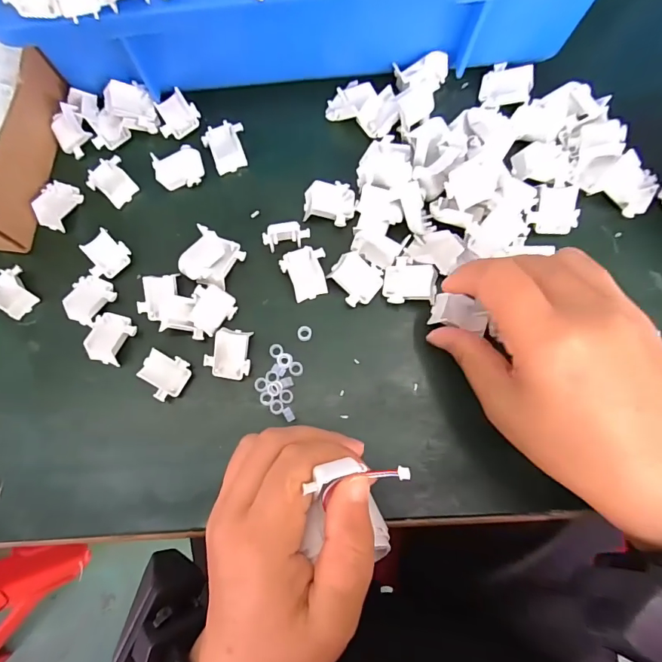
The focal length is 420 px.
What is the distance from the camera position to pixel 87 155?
1.023 feet

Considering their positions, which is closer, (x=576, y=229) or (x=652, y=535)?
(x=652, y=535)

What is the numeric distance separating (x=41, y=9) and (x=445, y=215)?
0.258 metres

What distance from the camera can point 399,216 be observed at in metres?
0.288

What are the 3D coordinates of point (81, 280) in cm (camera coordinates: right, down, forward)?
(-17.3, -3.4, 27.8)

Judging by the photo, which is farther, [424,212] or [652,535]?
[424,212]

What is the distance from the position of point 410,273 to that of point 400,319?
30 mm

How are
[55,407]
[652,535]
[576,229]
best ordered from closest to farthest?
[652,535]
[55,407]
[576,229]

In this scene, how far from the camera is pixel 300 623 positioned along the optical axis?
0.159 metres

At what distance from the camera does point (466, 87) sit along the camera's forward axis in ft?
1.075

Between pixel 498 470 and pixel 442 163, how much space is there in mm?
188

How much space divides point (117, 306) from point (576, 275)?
0.874 ft

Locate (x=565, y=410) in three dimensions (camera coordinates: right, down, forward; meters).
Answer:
(0.098, 0.036, 0.192)

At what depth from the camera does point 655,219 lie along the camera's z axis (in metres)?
0.299

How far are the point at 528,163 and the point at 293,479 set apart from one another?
25.3 centimetres

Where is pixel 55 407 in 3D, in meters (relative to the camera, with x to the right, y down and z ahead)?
(-0.187, 0.052, 0.260)

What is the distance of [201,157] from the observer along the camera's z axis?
12.08 inches

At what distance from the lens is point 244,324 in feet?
0.918

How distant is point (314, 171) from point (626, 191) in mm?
196

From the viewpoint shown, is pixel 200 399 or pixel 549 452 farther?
pixel 200 399

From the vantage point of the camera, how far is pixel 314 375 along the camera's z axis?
273 millimetres

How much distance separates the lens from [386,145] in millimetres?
308

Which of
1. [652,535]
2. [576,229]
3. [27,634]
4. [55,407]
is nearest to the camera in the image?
[652,535]
